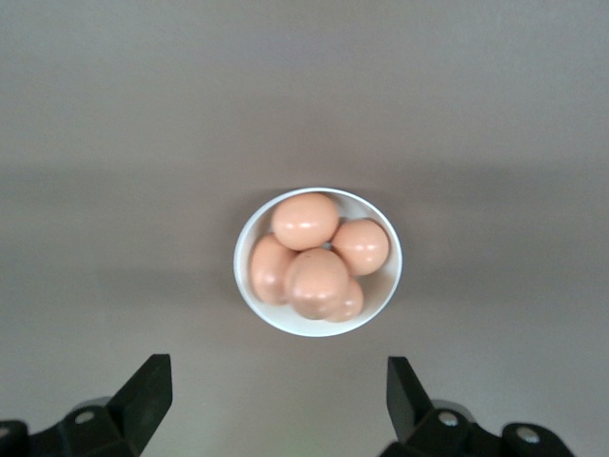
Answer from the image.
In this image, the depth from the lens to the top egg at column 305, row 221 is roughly 10 inches.
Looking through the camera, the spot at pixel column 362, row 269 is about 10 inches away.
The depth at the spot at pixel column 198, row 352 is 14 inches.
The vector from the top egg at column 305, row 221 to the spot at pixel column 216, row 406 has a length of 9 inches.
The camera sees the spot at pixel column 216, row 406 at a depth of 15 inches.
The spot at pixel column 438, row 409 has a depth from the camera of 4 inches.
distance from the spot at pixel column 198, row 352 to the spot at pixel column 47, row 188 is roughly 7 inches
